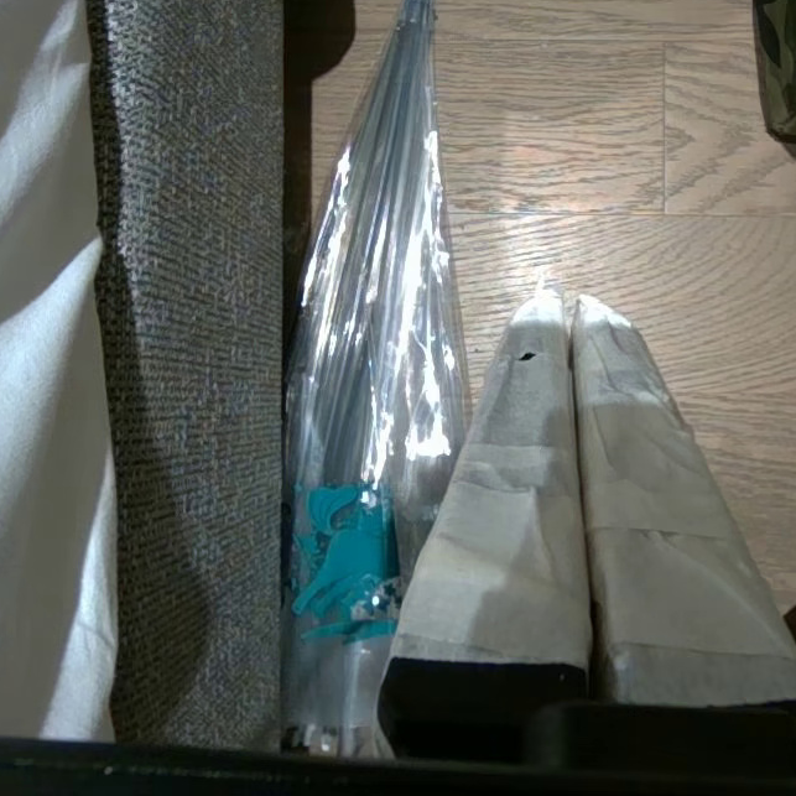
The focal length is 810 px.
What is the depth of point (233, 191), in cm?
39.1
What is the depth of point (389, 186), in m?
0.561
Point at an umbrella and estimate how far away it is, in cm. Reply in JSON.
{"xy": [375, 389], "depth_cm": 52.3}
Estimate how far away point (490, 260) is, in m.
0.594
